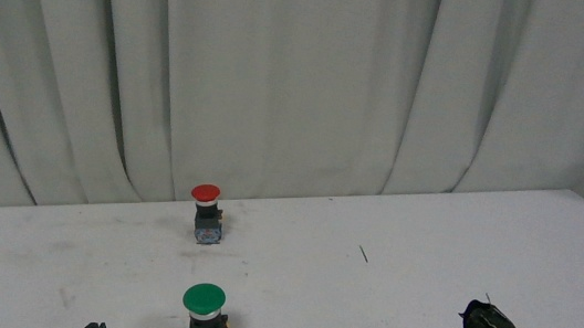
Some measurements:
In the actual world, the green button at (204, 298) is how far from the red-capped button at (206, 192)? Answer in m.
approximately 0.213 meters
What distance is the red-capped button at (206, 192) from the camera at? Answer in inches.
approximately 22.7 inches
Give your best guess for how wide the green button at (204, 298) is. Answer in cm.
approximately 3.7 centimeters
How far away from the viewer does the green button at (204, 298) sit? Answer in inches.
approximately 15.5 inches
